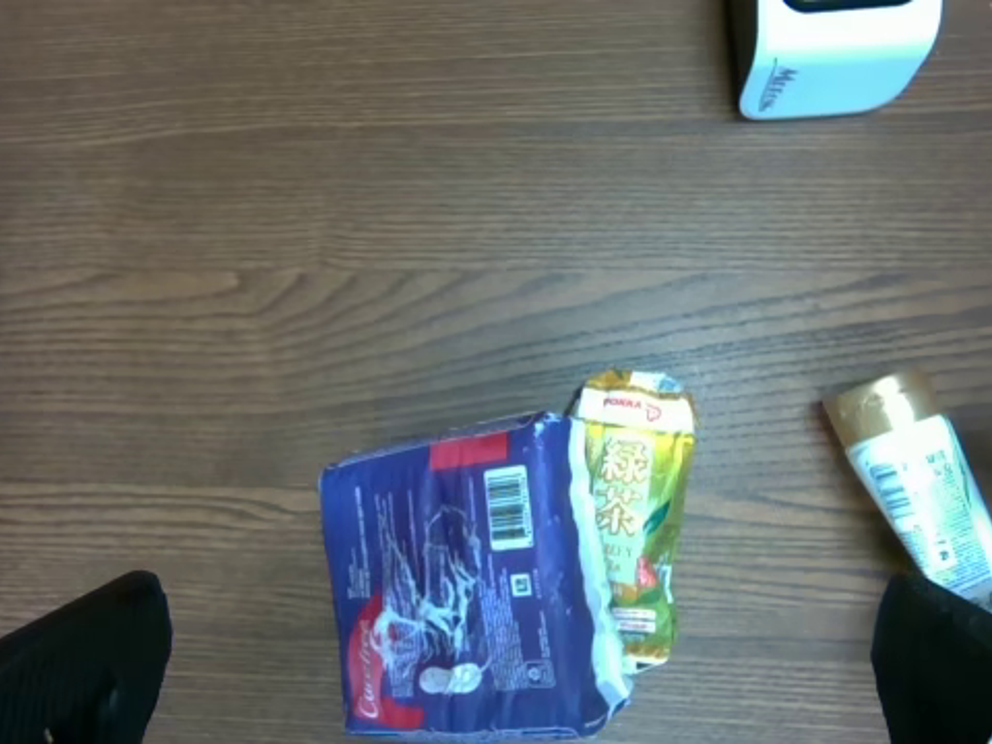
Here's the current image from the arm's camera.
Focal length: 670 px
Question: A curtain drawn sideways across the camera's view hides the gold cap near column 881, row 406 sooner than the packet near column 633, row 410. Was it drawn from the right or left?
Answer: right

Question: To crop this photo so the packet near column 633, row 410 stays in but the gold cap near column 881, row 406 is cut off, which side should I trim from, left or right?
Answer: right

